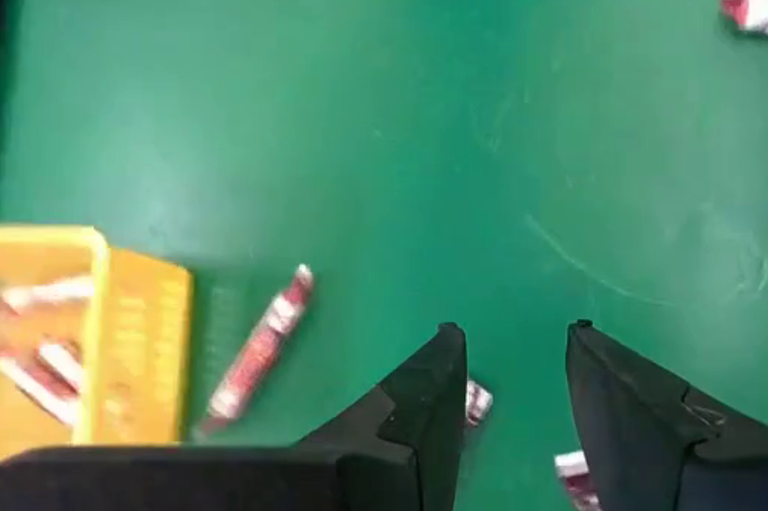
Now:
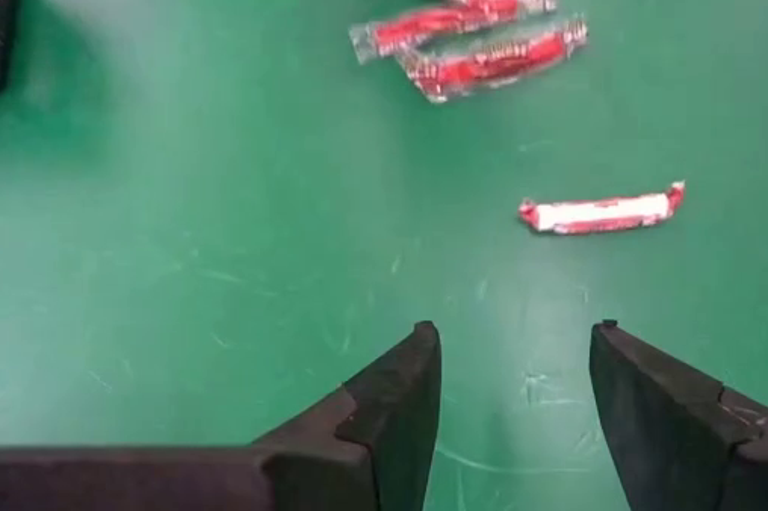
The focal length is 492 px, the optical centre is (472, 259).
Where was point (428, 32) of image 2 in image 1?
out of view
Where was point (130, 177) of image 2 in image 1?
out of view
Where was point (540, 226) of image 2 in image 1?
[747, 22]
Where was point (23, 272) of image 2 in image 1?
[219, 53]
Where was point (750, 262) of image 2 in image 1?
out of view
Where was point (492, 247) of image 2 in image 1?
[676, 50]
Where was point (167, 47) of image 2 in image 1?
out of view
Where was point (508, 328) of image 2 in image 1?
[679, 148]
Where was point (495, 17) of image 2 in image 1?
out of view
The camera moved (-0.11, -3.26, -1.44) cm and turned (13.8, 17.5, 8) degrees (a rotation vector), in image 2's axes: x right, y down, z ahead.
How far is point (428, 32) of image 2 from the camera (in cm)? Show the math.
Match in image 1: out of view, so can't triangulate
Depth by eye ≈ 27.2 cm
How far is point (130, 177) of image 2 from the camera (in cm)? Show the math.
Match in image 1: out of view, so can't triangulate
Depth by eye ≈ 24.7 cm
